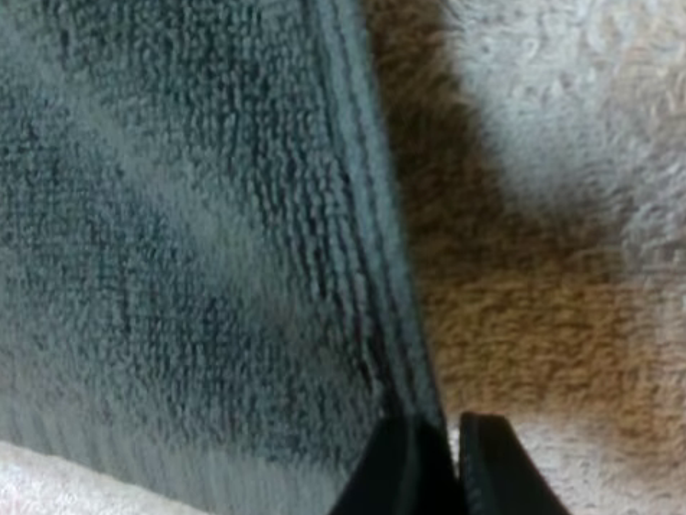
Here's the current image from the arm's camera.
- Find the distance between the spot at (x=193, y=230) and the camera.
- 15.4 cm
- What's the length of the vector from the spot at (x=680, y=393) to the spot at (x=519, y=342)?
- 2.7 cm
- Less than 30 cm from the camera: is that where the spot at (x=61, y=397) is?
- Yep
